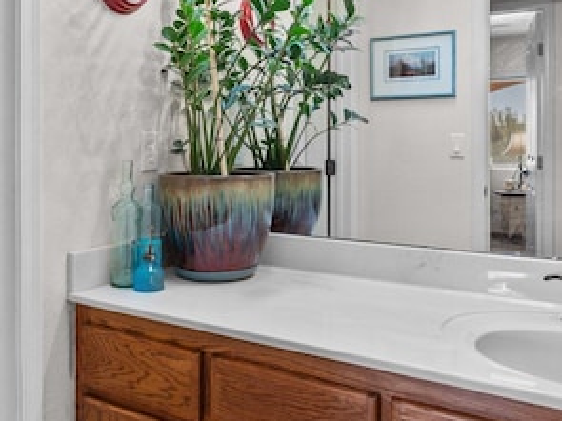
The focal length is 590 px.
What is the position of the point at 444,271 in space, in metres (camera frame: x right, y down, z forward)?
(0.41, 0.15, 1.57)

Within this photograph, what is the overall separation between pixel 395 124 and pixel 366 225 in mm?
292

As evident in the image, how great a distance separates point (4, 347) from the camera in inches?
53.9

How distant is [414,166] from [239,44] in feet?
2.07

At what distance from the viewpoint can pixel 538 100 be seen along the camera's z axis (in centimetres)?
148

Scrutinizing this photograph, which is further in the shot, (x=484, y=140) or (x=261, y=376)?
(x=484, y=140)

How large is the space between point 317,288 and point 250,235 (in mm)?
221

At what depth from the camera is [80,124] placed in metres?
1.45

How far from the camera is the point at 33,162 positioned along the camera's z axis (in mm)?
1325

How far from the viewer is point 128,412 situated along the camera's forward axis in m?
1.39

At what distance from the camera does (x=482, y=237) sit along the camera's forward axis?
1558mm

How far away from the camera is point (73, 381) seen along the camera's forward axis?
1496 millimetres

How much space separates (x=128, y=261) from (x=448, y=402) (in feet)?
2.84

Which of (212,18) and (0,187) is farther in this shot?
(212,18)

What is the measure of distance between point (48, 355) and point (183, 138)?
740 mm

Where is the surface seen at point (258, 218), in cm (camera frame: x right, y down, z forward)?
(-7, 2, 162)

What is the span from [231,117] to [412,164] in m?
0.55

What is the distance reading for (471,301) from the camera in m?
1.47

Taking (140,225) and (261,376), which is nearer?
(261,376)

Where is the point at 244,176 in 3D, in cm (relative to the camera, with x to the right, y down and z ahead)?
(-10, -10, 160)

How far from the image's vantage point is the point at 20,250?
1327 millimetres
